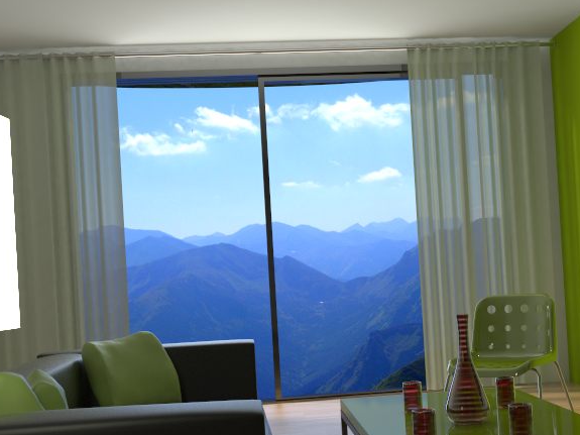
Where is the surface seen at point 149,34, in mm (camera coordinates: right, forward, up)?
(-954, 6299, 1247)

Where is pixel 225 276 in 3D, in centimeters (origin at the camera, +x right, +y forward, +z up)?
(-91, 1275, -83)

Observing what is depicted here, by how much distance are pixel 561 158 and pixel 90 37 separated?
352cm

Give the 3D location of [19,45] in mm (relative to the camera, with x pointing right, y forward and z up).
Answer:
(-1870, 6455, 1186)

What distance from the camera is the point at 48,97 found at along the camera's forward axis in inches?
258

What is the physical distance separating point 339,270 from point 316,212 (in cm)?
91

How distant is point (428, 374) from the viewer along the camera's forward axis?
6.54 meters

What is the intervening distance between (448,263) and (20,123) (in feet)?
10.6

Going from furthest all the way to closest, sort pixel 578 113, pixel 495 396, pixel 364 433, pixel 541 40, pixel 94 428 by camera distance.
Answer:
1. pixel 541 40
2. pixel 578 113
3. pixel 495 396
4. pixel 364 433
5. pixel 94 428

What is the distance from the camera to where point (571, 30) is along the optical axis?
21.0 ft

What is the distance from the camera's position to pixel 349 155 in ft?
42.4

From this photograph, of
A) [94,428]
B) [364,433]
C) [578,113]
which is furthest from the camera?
[578,113]

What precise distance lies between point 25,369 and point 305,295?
374 inches

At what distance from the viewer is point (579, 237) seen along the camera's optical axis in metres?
6.37

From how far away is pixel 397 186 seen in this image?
1280cm

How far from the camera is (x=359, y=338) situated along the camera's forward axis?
502 inches

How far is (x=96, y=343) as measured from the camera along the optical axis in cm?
401

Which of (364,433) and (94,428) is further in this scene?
(364,433)

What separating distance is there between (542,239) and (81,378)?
391cm

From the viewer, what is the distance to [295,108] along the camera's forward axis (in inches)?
512

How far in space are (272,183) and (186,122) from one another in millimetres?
1478

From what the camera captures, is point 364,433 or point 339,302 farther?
point 339,302

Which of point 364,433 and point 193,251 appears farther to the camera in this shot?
point 193,251
